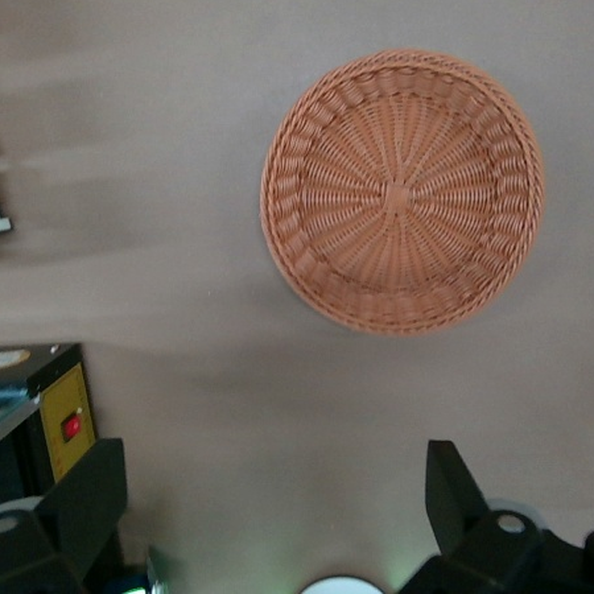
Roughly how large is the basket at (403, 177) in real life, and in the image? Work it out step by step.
Physical size ≈ 29.1 cm
Edges: (402, 50), (402, 334)
Size in the image = 334 − 50 = 284 px
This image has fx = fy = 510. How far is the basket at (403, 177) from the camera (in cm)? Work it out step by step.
Depth = focal length × physical size ÷ size in the image = 510 × 29.1 ÷ 284 = 52.3 cm
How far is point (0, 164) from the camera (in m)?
0.59
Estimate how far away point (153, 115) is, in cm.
57.4
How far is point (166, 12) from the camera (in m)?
0.55
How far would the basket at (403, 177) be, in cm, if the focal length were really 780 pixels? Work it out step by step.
Depth = focal length × physical size ÷ size in the image = 780 × 29.1 ÷ 284 = 79.9 cm
